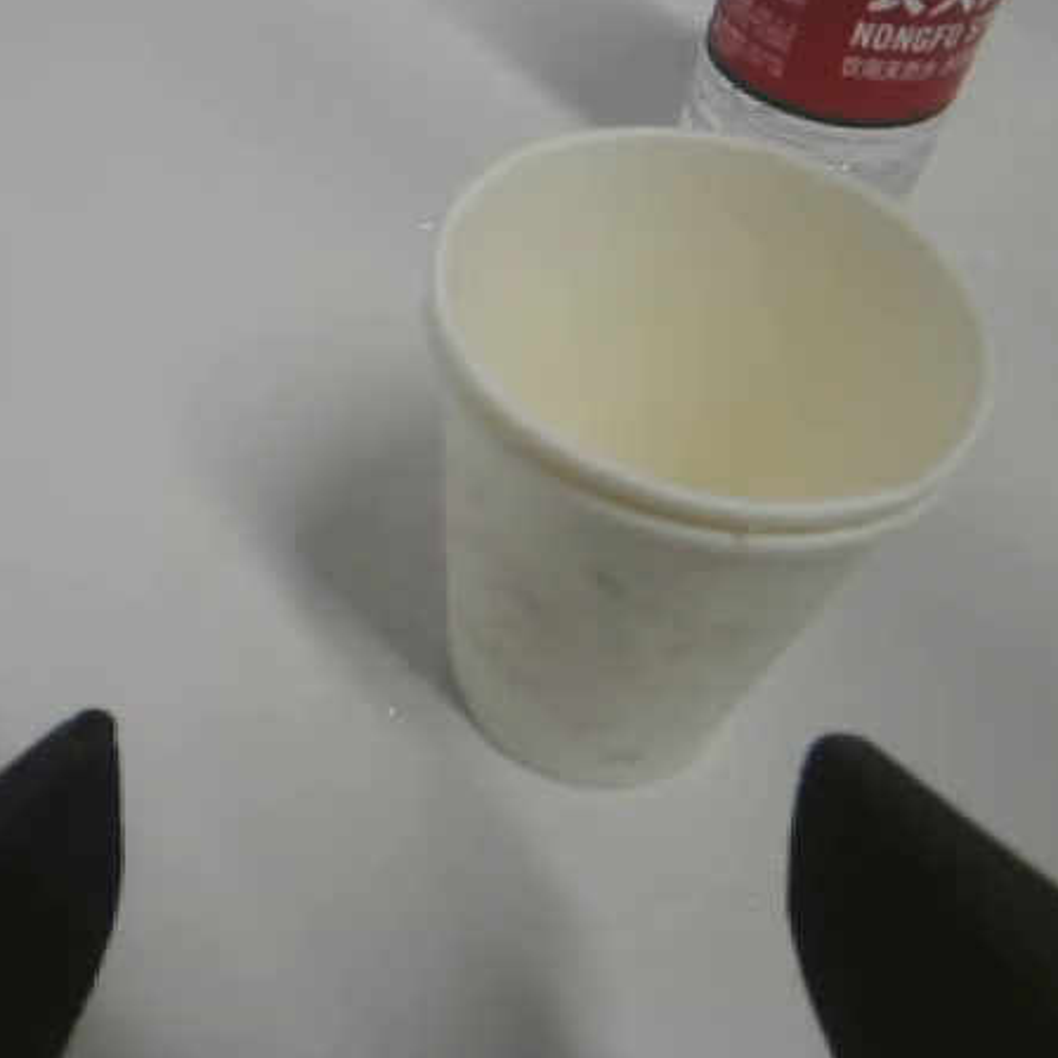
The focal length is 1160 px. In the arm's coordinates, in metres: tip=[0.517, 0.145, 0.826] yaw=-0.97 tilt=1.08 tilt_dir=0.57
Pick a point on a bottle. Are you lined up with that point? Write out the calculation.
Bottle: pixel (837, 55)
Where the gripper would land if it went straight down: (437, 976)
Offset right in the picture ≈ 0.087 m
Offset up in the picture ≈ 0.195 m
Picture right, in the arm's axes = (cos(yaw), sin(yaw)) = (cos(-0.97), sin(-0.97)) = (0.565, -0.825)
Picture up, in the arm's axes = (-sin(yaw), cos(yaw)) = (0.825, 0.565)
Move = offset right × picture right + offset up × picture up = 0.087 × (0.565, -0.825) + 0.195 × (0.825, 0.565) = (0.210, 0.038) m
New position = tip + move = (0.517, 0.145) + (0.210, 0.038) = (0.727, 0.183) m
Distance to move = √(0.210² + 0.038²) = 0.213 m
Lined up (within 0.02 m)? 0.213 ≥ 0.02, so no
